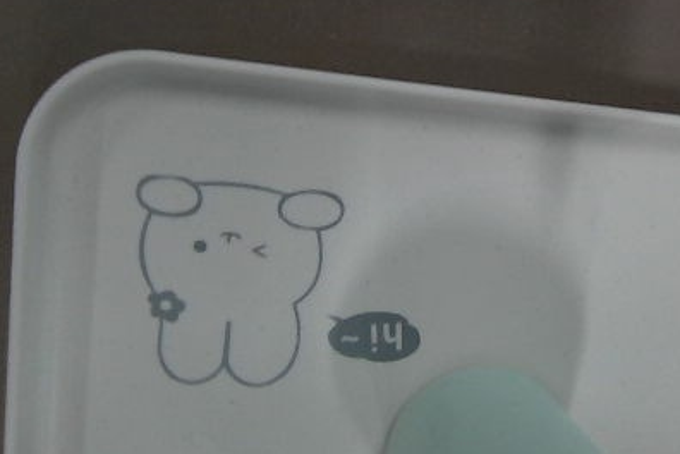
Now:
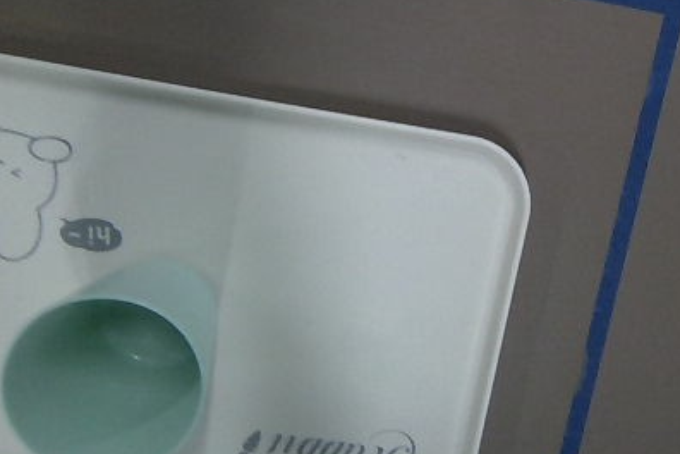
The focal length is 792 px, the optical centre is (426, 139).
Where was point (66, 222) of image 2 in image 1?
[337, 321]
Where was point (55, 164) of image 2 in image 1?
[319, 232]
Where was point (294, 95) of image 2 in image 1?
[674, 101]
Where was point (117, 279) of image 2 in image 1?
[415, 400]
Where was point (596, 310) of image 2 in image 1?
out of view
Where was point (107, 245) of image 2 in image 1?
[398, 350]
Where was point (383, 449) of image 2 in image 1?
out of view
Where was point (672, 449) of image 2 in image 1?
out of view
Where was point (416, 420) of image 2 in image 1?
out of view
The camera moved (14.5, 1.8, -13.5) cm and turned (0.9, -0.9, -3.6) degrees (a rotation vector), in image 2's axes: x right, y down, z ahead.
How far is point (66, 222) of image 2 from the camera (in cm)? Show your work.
Match in image 1: (337, 321)
Lens distortion: small
With the camera's turn undone = (337, 321) rotated by (-0.9, 0.9, 3.6) degrees = (338, 328)
Shift in x = 338 - 66 = 272 px
Pixels from centre = 338 - 426 = -88 px
Depth = (focal length * move right - pixels from centre * move ahead) / shift = (792 * 14.5 - (-88) * (-13.5)) / 272 = (11484 - 1188) / 272 = 10296 / 272 = 37.9 cm
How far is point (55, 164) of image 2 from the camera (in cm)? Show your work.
Match in image 1: (319, 232)
Lens distortion: small
With the camera's turn undone = (319, 232) rotated by (-0.9, 0.9, 3.6) degrees = (325, 238)
Shift in x = 325 - 55 = 270 px
Pixels from centre = 325 - 426 = -101 px
Depth = (focal length * move right - pixels from centre * move ahead) / shift = (792 * 14.5 - (-101) * (-13.5)) / 270 = (11484 - 1363.5) / 270 = 10120.5 / 270 = 37.5 cm
